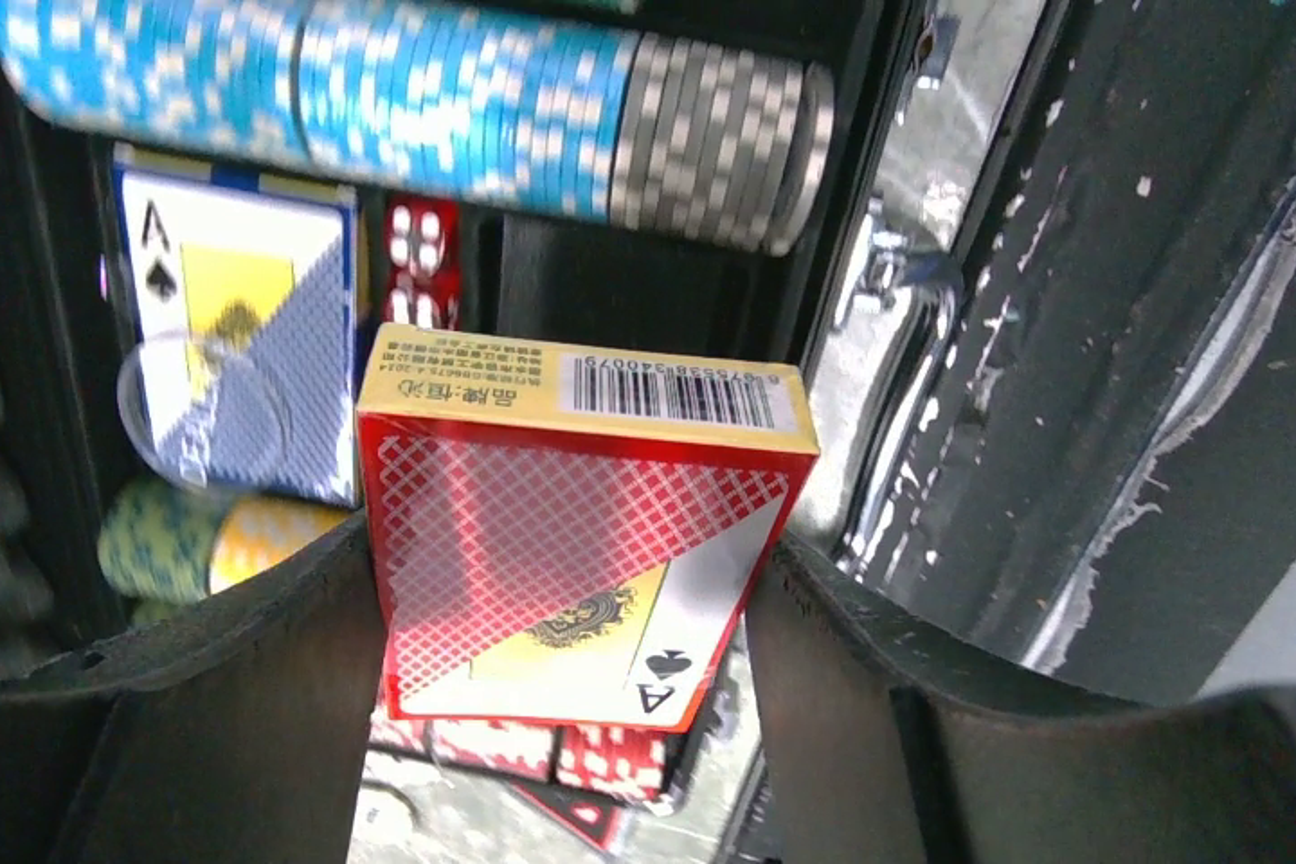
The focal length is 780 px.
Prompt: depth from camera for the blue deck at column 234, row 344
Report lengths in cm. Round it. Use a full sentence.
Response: Looking through the camera, the blue deck at column 234, row 344 is about 21 centimeters away.

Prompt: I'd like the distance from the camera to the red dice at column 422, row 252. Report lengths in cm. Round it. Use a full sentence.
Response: From where the picture was taken, the red dice at column 422, row 252 is about 20 centimeters away.

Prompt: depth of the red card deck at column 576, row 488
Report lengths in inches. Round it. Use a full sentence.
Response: From where the picture was taken, the red card deck at column 576, row 488 is about 4 inches away.

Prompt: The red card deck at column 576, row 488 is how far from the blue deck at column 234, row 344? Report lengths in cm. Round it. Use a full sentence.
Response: As the crow flies, the blue deck at column 234, row 344 to the red card deck at column 576, row 488 is 14 centimeters.

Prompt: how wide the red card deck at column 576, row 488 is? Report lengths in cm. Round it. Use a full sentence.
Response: Measured across, the red card deck at column 576, row 488 comes to 6 centimeters.

